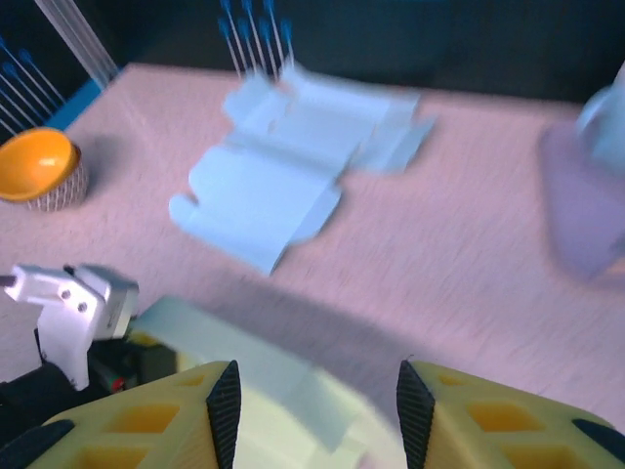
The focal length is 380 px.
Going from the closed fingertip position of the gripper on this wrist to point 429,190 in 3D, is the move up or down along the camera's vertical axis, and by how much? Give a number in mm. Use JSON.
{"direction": "up", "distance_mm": 92}

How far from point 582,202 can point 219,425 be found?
17.90 inches

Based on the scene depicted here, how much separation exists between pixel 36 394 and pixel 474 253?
38.7 centimetres

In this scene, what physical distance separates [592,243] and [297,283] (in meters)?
0.30

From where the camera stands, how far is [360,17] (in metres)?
0.50

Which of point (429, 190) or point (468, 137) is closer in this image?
point (429, 190)

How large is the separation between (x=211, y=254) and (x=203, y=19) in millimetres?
391

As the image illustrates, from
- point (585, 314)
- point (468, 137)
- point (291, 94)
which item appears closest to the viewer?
point (585, 314)

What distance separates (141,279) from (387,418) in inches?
12.48

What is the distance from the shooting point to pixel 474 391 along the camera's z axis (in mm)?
73

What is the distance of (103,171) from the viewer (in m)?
0.58

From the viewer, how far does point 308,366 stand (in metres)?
0.26

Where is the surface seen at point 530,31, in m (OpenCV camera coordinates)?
(0.252, -0.240, 0.439)

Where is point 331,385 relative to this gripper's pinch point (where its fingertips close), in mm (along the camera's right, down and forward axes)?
(10, 62, 158)

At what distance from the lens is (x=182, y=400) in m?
0.07

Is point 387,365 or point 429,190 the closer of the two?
point 387,365

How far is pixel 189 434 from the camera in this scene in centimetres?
6.1

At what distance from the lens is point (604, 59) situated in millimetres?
435

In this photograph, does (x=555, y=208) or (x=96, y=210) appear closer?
(x=555, y=208)

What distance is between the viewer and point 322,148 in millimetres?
521

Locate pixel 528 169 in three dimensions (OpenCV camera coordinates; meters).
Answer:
(0.252, -0.081, 0.445)

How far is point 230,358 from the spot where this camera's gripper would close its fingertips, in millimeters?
190

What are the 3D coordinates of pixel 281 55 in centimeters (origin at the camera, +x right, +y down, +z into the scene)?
(-5.0, -28.6, 59.4)

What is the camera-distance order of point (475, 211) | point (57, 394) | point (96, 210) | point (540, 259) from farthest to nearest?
point (96, 210) > point (475, 211) > point (540, 259) > point (57, 394)

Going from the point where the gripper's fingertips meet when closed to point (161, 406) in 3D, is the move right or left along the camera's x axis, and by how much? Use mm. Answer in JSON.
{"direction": "left", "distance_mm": 30}

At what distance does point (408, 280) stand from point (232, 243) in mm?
208

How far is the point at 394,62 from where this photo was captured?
533 millimetres
